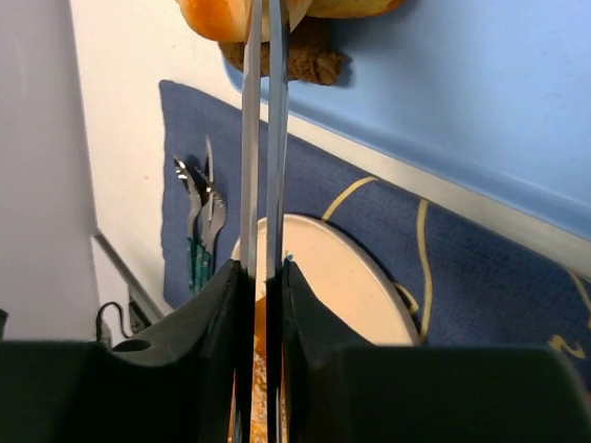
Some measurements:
Input: What depth would a depth sensor at the camera report for the surface at (275, 258) in inches?
Output: around 4.9 inches
Input: What is the distance between the camera and the surface at (140, 177) in inches?
Output: around 21.2 inches
Input: Find the depth of the surface at (393, 163). (in inches)
Output: around 9.3 inches
Input: How much distance separates the camera from the surface at (355, 203) in inches?
Output: around 10.2 inches
Input: Out of the surface at (143, 308) and the surface at (198, 234), which one is the farther away?
Output: the surface at (143, 308)
Input: What's the depth of the surface at (577, 42) in this frame in inches?
Output: around 6.2 inches
